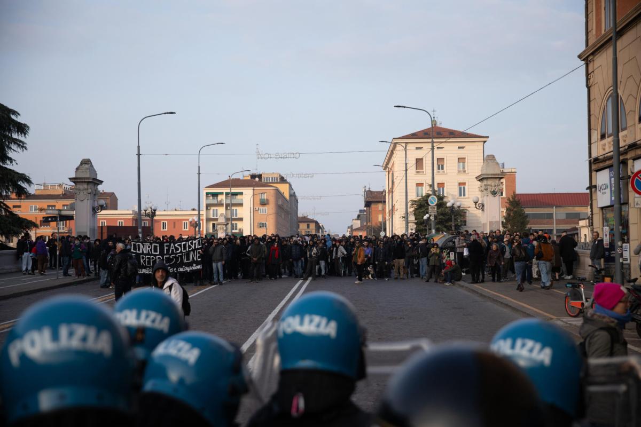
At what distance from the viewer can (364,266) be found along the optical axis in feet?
87.2

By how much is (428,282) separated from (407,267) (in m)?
3.02

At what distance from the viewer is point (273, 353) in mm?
3496

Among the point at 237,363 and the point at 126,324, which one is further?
the point at 126,324

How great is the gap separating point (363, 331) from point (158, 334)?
3.72ft

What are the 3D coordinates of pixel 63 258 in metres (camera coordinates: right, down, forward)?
(-10.94, 1.90, 27.06)

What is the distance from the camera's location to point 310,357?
10.3ft

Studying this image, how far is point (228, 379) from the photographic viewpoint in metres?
2.82

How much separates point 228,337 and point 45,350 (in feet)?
27.3

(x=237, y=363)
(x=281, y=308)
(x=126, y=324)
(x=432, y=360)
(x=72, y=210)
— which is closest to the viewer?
(x=432, y=360)

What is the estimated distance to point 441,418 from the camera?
183cm

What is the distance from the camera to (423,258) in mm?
26562

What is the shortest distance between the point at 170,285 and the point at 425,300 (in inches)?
397

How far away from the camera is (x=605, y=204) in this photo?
22.5 m

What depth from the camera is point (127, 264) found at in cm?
1309

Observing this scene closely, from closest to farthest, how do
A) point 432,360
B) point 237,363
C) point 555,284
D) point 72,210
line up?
1. point 432,360
2. point 237,363
3. point 555,284
4. point 72,210

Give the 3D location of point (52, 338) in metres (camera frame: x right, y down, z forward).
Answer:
(-0.96, 0.45, 2.27)

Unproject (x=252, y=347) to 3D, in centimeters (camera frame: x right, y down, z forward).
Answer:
(-100, 199, 945)

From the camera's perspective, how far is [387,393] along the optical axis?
2072 mm

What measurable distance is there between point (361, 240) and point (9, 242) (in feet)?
71.5

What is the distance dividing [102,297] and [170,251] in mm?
5382

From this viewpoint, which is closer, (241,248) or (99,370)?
(99,370)

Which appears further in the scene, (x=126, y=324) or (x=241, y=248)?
(x=241, y=248)
